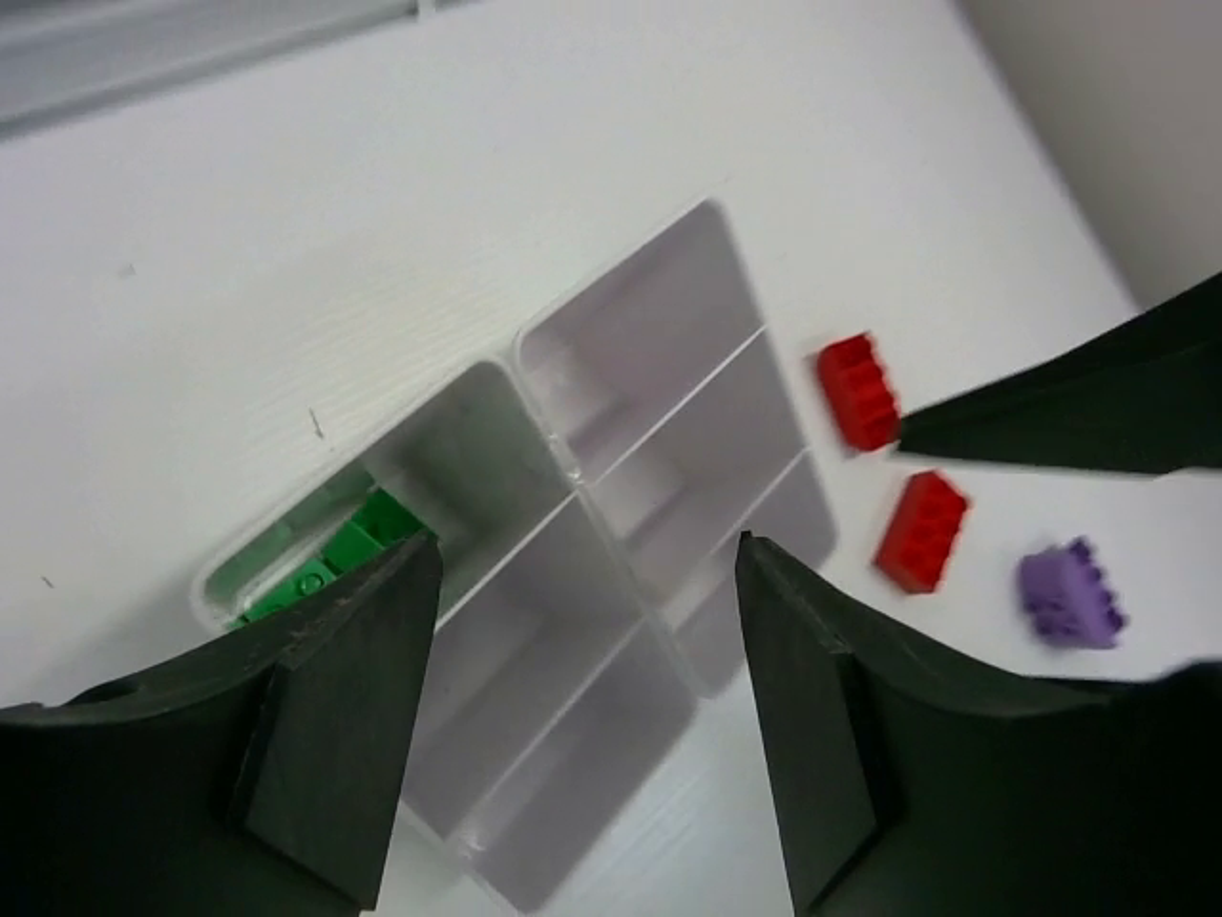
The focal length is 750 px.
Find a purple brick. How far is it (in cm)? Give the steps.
Pixel: (1072, 610)
Opposite edges: (1045, 551), (1090, 646)
Apparent span = √((1090 − 1045)² + (646 − 551)²) = 105 px
Real span ≈ 5.9 cm
Depth = focal length × real span / apparent span = 750 × 5.9 / 105 = 42.1 cm
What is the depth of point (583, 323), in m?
0.33
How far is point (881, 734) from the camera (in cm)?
7.1
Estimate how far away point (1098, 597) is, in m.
0.44
